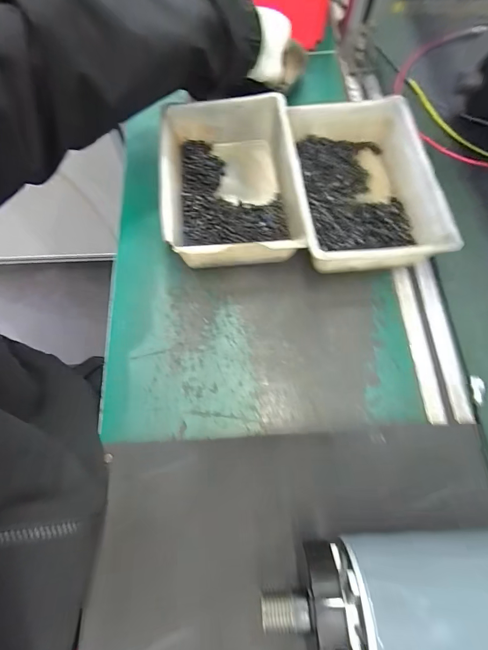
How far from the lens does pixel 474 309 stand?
0.34 m

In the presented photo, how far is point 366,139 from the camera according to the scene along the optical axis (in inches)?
16.00

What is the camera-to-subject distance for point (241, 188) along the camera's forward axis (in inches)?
15.85

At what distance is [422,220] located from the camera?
0.34 meters

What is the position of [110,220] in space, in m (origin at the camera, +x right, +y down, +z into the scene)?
(-0.369, -0.290, 0.927)

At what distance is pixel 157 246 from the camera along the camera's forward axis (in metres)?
0.37

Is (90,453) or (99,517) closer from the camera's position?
(99,517)

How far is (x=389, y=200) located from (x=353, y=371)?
0.21 meters

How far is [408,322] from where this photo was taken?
334mm

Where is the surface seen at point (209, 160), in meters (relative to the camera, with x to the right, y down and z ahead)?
(-0.043, -0.202, 0.411)

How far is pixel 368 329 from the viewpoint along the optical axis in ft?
1.09

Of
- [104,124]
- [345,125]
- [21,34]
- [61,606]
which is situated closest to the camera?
[61,606]

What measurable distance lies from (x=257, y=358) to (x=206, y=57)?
0.967ft

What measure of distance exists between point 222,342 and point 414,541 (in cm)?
21.8

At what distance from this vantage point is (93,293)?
1.16 metres

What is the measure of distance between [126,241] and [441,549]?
0.39 metres

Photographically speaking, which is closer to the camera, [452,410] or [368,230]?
[452,410]

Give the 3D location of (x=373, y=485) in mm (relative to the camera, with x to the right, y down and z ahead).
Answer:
(110, 136, 283)

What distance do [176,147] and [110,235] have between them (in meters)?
0.64

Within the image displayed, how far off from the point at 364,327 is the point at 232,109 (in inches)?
11.45

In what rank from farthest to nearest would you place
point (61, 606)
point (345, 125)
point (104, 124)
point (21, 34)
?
1. point (345, 125)
2. point (104, 124)
3. point (21, 34)
4. point (61, 606)

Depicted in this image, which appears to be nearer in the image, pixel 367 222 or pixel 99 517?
pixel 99 517

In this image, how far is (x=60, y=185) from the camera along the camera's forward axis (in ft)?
2.75
